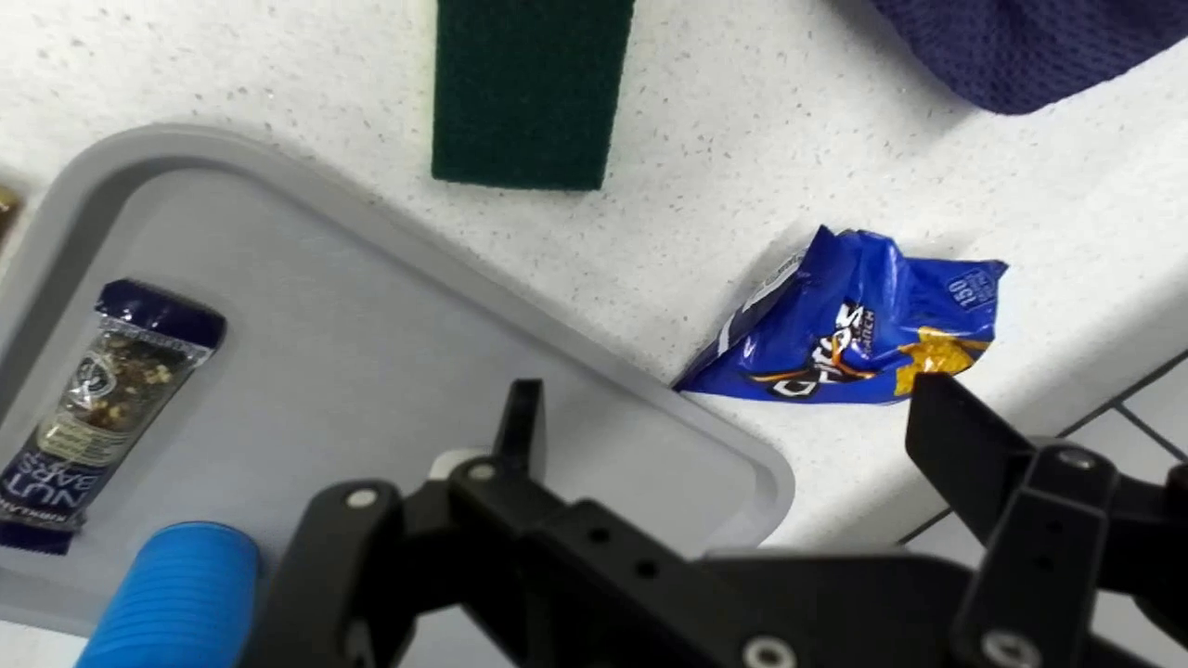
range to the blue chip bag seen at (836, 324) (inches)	12.5
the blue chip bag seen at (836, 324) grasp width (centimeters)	11.5
